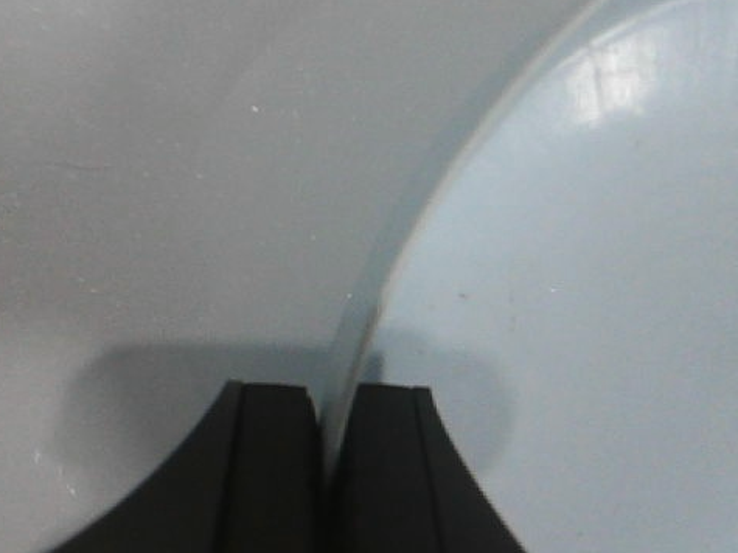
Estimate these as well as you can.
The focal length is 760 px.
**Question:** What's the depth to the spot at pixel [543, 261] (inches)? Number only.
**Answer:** 5.6

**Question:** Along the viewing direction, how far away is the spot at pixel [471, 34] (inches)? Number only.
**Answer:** 6.5

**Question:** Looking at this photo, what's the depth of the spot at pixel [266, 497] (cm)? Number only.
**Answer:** 8.7

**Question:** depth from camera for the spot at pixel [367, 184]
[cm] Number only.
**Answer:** 16.3

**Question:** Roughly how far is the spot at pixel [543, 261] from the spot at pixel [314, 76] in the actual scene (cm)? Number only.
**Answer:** 5.8

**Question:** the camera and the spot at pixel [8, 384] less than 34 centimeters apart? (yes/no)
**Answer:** yes

